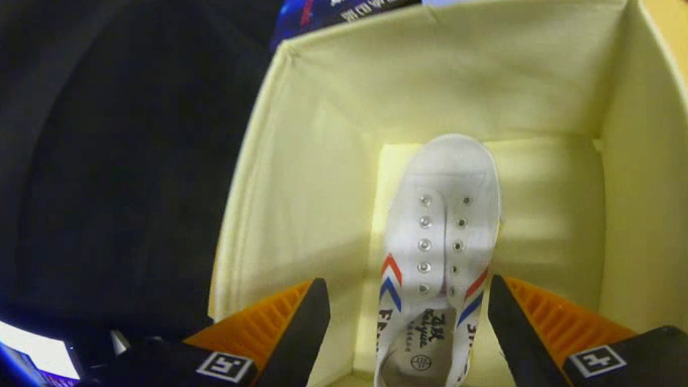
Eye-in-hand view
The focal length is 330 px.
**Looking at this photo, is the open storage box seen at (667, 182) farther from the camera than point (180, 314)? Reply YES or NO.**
NO

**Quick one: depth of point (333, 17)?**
14.2 in

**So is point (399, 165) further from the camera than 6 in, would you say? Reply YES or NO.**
YES

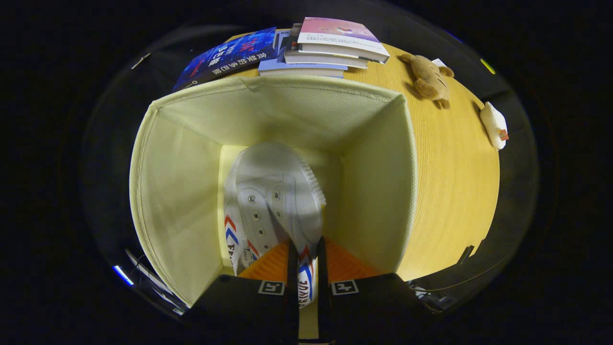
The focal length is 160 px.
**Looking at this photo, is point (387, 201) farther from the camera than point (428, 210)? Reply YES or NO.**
NO

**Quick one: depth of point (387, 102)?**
3.5 in

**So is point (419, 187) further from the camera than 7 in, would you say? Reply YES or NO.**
YES

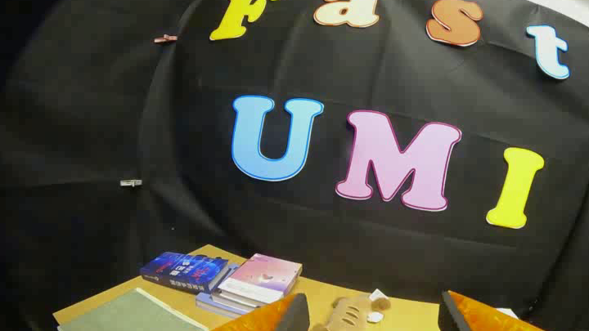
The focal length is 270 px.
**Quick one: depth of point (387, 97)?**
31.2 in

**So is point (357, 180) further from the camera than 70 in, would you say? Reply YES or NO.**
NO

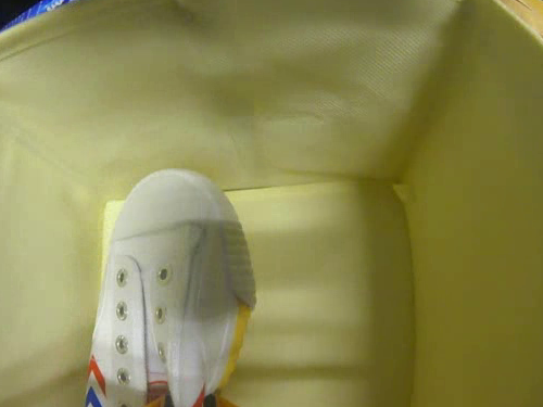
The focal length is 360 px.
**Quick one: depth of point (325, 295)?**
8.3 in

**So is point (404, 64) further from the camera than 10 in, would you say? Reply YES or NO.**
NO

